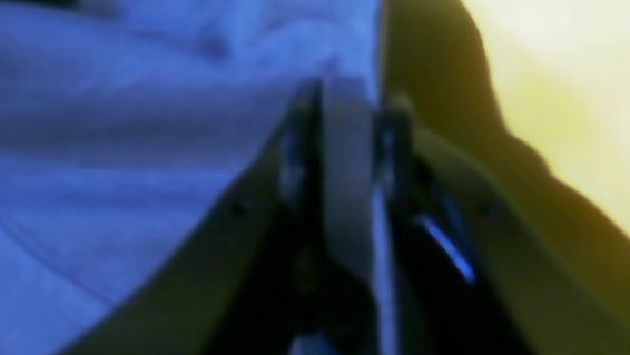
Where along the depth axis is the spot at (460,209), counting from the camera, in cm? Roughly 8.3cm from the viewpoint.
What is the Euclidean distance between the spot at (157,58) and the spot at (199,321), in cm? ~10.0cm
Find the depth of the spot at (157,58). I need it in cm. Close to 15.1cm.
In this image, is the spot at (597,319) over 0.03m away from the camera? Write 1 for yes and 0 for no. 1
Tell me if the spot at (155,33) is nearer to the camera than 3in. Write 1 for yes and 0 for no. 0
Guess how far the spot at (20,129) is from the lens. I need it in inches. 6.5in.
